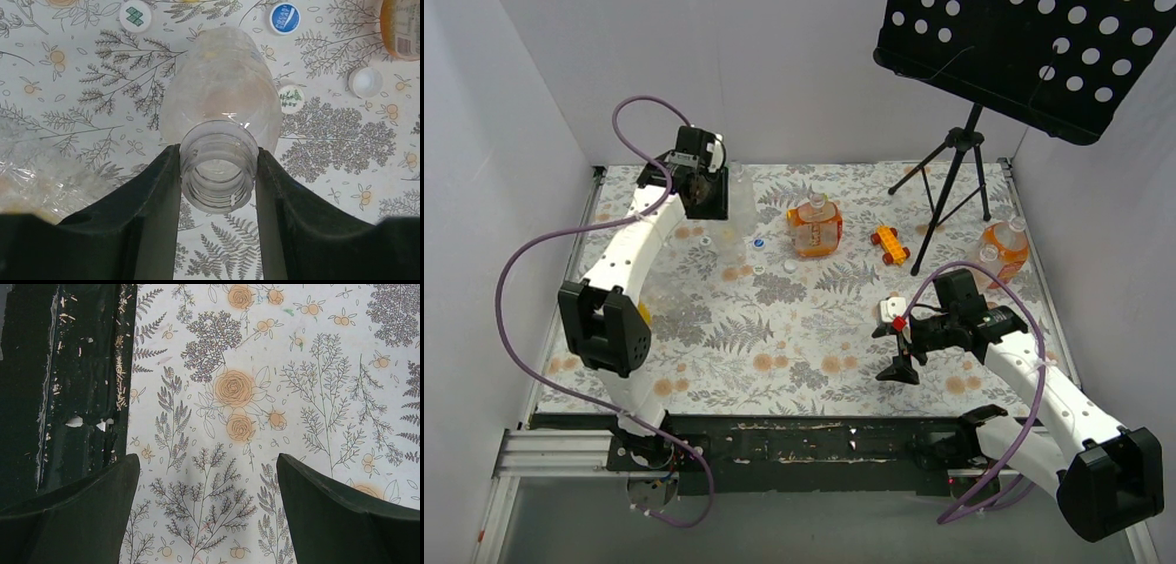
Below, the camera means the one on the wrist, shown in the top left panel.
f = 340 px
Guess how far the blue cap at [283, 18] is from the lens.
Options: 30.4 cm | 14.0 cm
30.4 cm
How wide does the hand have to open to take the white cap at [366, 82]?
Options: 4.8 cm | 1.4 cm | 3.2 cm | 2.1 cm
3.2 cm
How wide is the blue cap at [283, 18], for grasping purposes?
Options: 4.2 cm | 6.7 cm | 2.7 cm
2.7 cm
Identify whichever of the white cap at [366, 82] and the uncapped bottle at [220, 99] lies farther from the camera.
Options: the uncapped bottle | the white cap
the white cap
